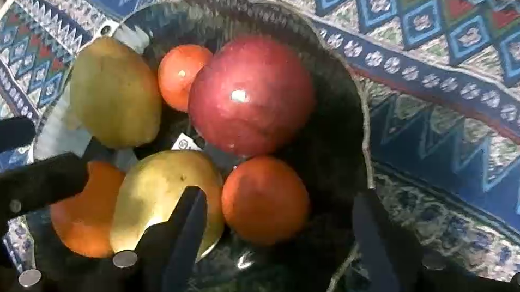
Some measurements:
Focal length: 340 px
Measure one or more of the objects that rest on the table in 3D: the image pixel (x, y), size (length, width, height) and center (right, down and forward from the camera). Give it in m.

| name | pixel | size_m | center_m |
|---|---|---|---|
| red apple | [256, 93] | [0.064, 0.050, 0.051] | [-0.001, -0.020, 0.181] |

